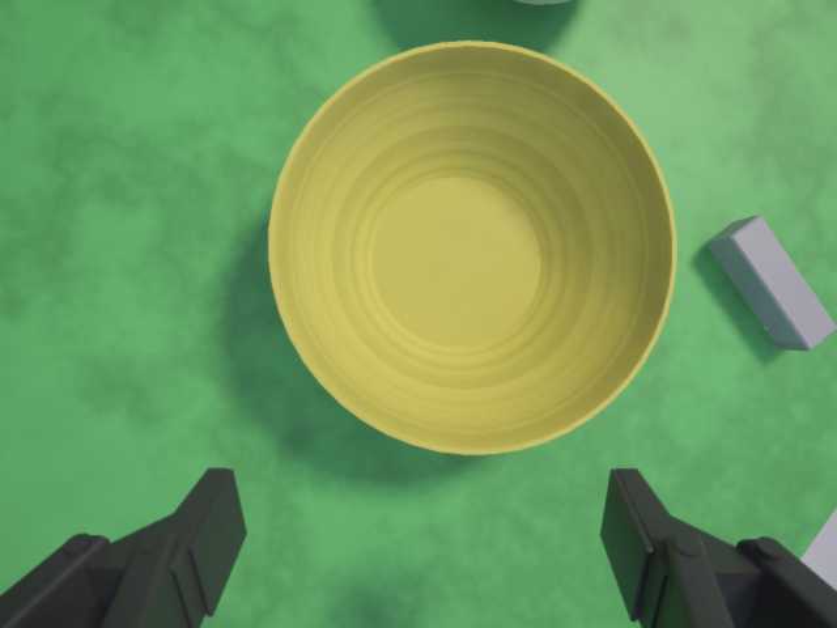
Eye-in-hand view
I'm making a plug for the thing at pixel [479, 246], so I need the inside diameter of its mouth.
0.129 m.
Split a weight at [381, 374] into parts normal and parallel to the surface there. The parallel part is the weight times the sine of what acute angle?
53 deg.
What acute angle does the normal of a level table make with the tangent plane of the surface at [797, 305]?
90 deg.
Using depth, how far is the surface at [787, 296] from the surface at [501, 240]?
0.115 m.
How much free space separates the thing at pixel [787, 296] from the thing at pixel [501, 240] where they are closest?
0.049 m.
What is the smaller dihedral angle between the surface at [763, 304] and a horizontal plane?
90 deg.
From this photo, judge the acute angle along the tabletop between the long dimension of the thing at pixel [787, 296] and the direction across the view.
54 deg.
